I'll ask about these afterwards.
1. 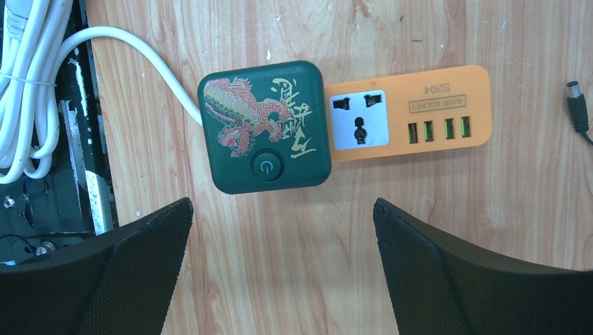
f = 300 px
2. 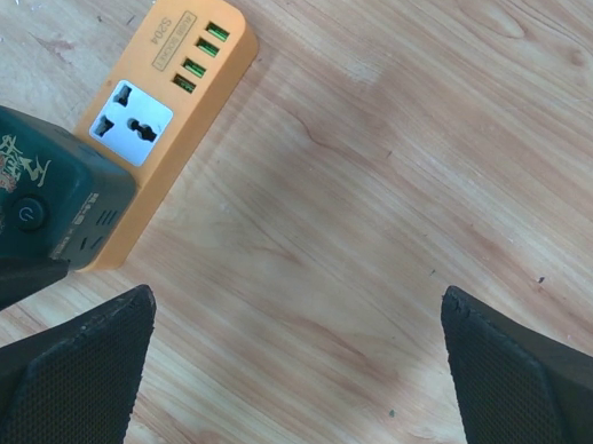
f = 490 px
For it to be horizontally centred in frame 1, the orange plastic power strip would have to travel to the left.
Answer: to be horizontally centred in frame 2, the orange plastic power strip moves right.
